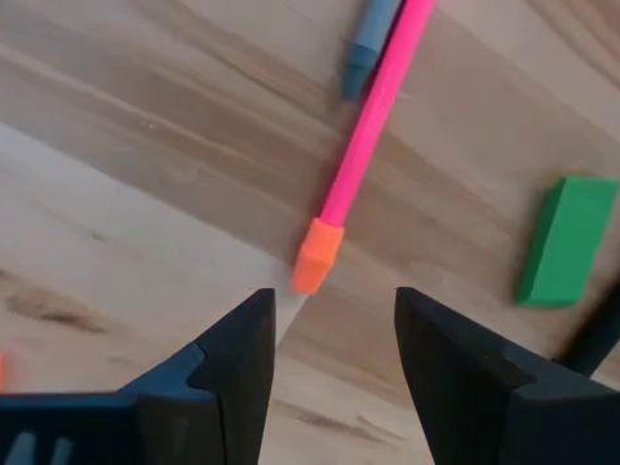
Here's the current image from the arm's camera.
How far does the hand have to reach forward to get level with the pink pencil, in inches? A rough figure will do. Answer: 1 inch.
